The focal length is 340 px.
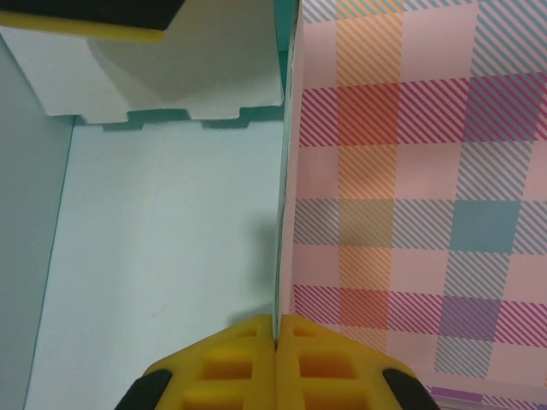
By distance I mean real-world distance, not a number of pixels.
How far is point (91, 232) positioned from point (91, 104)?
4.9cm

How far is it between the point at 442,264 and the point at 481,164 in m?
0.174

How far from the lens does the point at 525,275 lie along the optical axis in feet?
1.733

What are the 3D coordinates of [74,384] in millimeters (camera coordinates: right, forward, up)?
(-70, 119, -64)

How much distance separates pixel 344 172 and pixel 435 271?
23.0 centimetres

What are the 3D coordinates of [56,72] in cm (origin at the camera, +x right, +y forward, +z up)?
(-7.4, 11.6, 4.7)

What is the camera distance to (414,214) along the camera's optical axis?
53.4 cm

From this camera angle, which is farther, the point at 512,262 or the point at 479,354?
the point at 479,354

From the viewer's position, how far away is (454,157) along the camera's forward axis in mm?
487

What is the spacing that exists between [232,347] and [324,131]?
47.9cm

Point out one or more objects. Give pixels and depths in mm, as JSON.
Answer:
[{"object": "plaid wall", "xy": [410, 171], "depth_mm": 510}]

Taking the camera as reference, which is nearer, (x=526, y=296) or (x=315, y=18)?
(x=315, y=18)

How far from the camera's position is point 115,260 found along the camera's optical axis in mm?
127

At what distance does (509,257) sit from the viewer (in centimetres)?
52.3

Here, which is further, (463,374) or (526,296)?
(463,374)

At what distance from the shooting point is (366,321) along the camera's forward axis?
63.4 cm

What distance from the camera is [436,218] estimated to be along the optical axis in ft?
1.732

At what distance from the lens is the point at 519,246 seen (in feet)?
1.682
